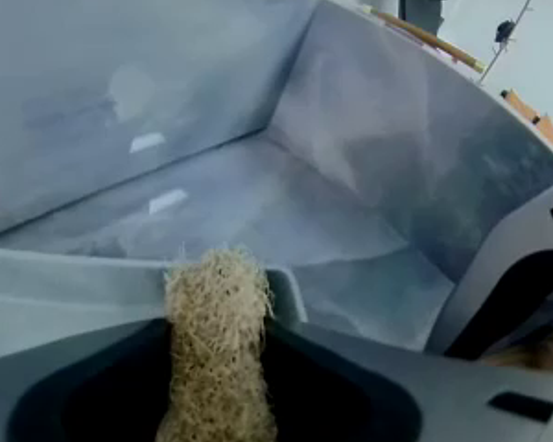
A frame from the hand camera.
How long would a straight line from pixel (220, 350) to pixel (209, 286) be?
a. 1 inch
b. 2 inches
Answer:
a
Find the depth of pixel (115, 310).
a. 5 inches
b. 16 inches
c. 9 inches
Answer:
a
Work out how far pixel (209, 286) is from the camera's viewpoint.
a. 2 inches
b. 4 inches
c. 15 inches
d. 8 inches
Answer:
b
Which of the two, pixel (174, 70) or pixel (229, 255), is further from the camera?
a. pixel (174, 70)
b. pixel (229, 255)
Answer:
a
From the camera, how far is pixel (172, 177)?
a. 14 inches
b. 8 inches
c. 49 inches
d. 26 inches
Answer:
b
